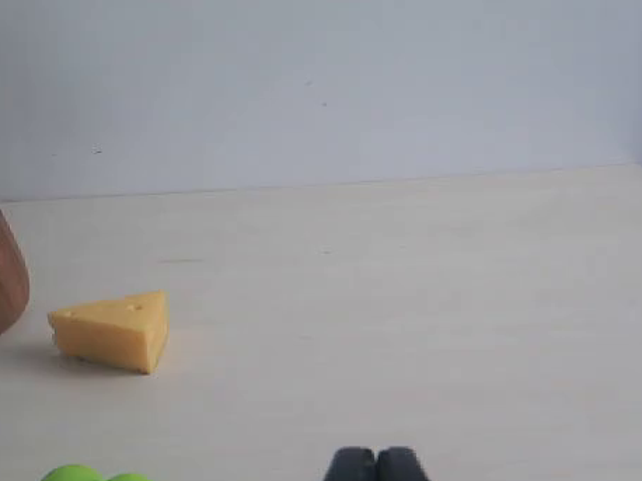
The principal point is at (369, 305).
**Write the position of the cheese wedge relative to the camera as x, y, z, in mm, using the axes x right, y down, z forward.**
(-153, 14, 417)

